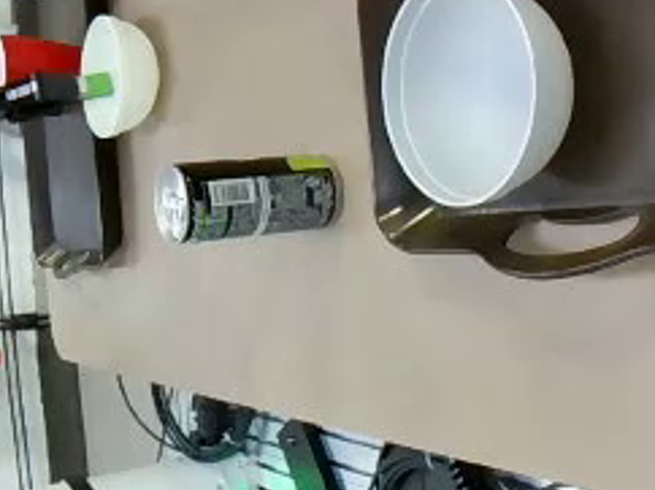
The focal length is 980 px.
Can you tell whether the black can is broader than 0.03 m?
yes

Roughly how long would you say the black can is in meters? Digits only.
0.121

How far away from the viewer does the black can sit in meters? Digits only.
0.616

camera to the white bowl at (x=477, y=60) distance pls
[meters] Digits only.
0.483

